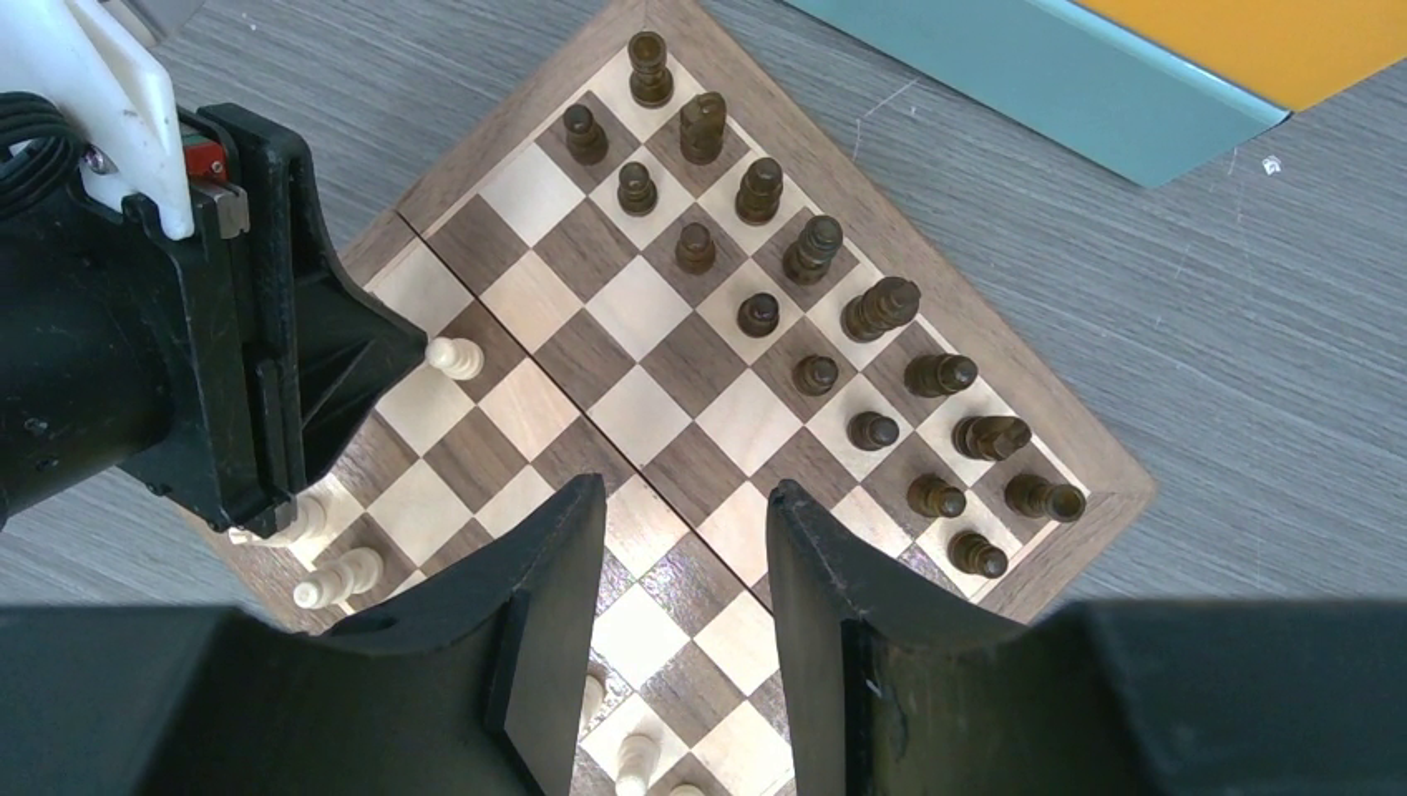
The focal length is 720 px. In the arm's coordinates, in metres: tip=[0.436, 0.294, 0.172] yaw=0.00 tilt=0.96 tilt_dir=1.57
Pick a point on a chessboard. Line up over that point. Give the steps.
Chessboard: pixel (628, 390)
Where the gripper would land: (688, 483)
Offset right in the picture ≈ -0.023 m
Offset up in the picture ≈ 0.036 m
Picture right, in the arm's axes = (cos(yaw), sin(yaw)) = (cos(0.00), sin(0.00)) = (1.000, 0.000)
Picture up, in the arm's axes = (-sin(yaw), cos(yaw)) = (0.000, 1.000)
Move = offset right × picture right + offset up × picture up = -0.023 × (1.000, 0.000) + 0.036 × (0.000, 1.000) = (-0.023, 0.036) m
New position = tip + move = (0.436, 0.294) + (-0.023, 0.036) = (0.413, 0.330) m
Length of the move = √((-0.023)² + 0.036²) = 0.043 m
Lined up before the move (within 0.02 m)? 0.043 ≥ 0.02, so no
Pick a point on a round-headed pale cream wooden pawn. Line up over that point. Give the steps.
Round-headed pale cream wooden pawn: pixel (452, 355)
Where the gripper would land: (688, 483)
Offset right in the picture ≈ -0.083 m
Offset up in the picture ≈ 0.046 m
Picture right, in the arm's axes = (cos(yaw), sin(yaw)) = (cos(0.00), sin(0.00)) = (1.000, 0.000)
Picture up, in the arm's axes = (-sin(yaw), cos(yaw)) = (0.000, 1.000)
Move = offset right × picture right + offset up × picture up = -0.083 × (1.000, 0.000) + 0.046 × (0.000, 1.000) = (-0.083, 0.046) m
New position = tip + move = (0.436, 0.294) + (-0.083, 0.046) = (0.353, 0.340) m
Length of the move = √((-0.083)² + 0.046²) = 0.095 m
Lined up before the move (within 0.02 m)? 0.095 ≥ 0.02, so no
